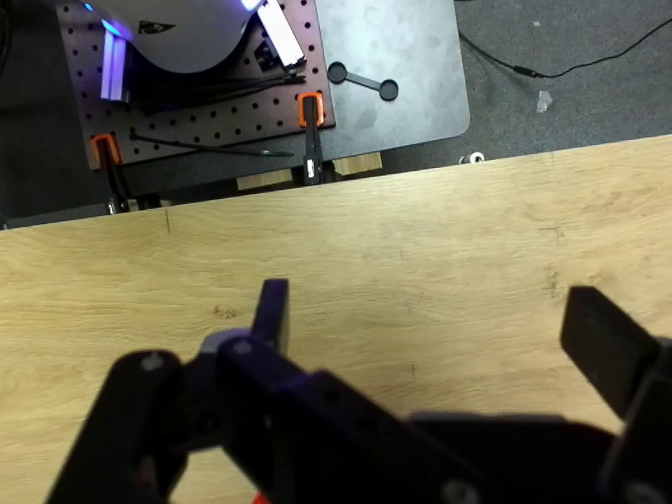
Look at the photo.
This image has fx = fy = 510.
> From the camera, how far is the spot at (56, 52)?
Its depth is about 61.6 cm.
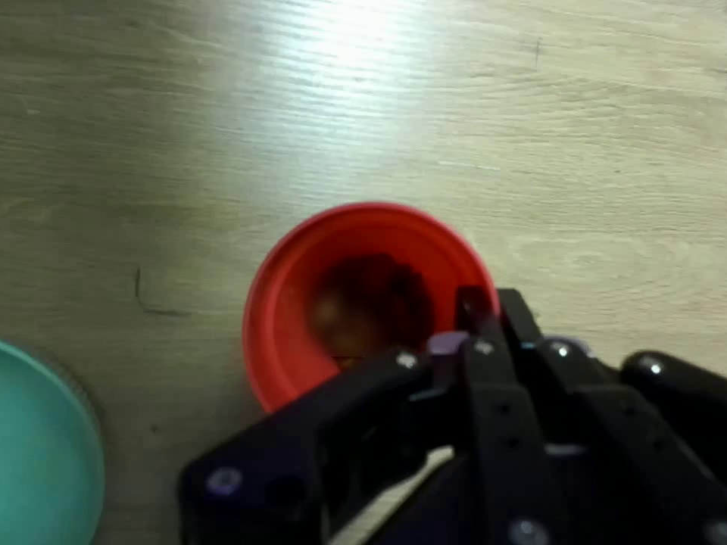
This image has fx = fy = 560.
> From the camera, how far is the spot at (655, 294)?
Its depth is about 39.9 cm.
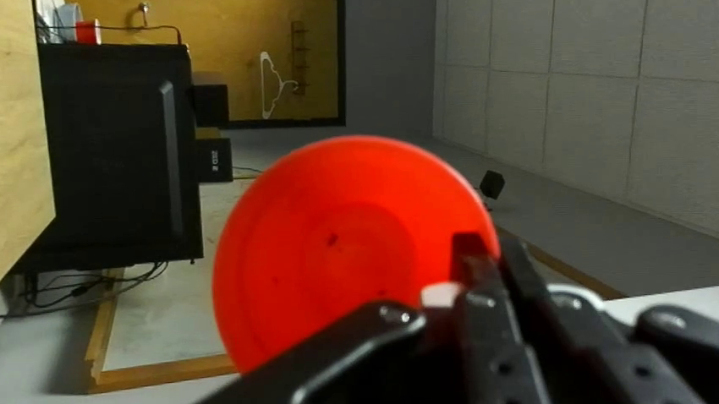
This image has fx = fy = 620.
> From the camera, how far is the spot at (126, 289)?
Its depth is about 156.2 cm.
